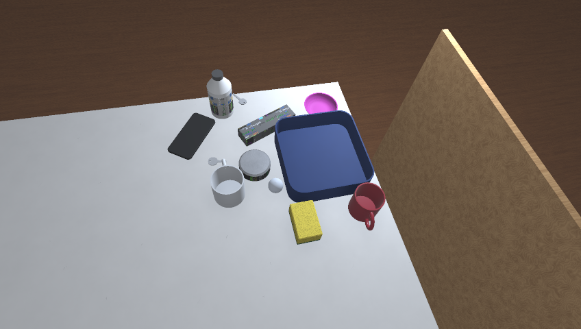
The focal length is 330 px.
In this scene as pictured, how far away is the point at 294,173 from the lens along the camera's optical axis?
0.92 m

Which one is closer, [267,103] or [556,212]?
[556,212]

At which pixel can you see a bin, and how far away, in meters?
(321,155), 0.957 meters

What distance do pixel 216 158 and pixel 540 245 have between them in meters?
0.85

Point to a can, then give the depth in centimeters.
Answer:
(255, 165), 88.7 centimeters

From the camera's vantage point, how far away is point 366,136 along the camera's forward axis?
2.16 metres

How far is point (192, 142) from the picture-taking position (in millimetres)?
941

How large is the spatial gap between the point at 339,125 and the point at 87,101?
1845 millimetres

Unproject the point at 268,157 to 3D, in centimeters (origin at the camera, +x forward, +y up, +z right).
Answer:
(90.5, 1.8, -5.8)

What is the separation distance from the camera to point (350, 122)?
976 mm

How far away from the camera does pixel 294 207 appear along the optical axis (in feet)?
2.71

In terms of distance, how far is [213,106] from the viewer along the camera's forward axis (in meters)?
0.96

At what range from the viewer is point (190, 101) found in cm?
102.8

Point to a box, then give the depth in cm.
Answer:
(263, 125), 95.7 cm

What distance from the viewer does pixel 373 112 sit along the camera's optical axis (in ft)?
7.45

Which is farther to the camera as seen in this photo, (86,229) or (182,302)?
(86,229)

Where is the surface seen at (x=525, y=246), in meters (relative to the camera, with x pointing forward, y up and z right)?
(0.862, -0.211, 0.607)

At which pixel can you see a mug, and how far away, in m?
[368,200], 0.894 m

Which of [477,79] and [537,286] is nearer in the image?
[537,286]

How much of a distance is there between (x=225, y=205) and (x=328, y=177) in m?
0.29

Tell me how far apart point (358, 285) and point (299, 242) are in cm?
16.8
